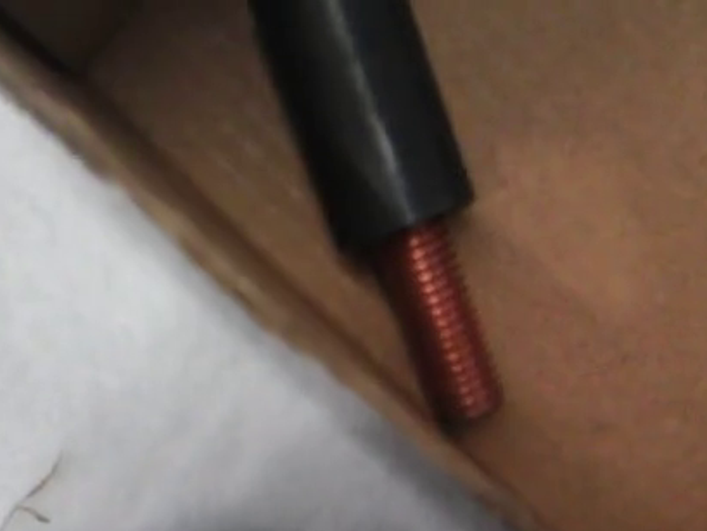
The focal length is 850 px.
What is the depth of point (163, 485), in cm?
12.7
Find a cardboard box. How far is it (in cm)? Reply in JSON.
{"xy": [630, 237], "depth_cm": 11.4}
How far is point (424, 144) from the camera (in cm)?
10.2
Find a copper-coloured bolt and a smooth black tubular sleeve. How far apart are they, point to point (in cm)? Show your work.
Copper-coloured bolt: at (417, 268), depth ≈ 10.7 cm
Smooth black tubular sleeve: at (348, 59), depth ≈ 10.1 cm
Gap across the image ≈ 2.6 cm
Depth gap = 10.7 - 10.1 = 0.6 cm
Distance = sqrt(gap across the image^2 + depth gap^2) = sqrt(2.6^2 + 0.6^2) = 2.7 cm
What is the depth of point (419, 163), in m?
0.102
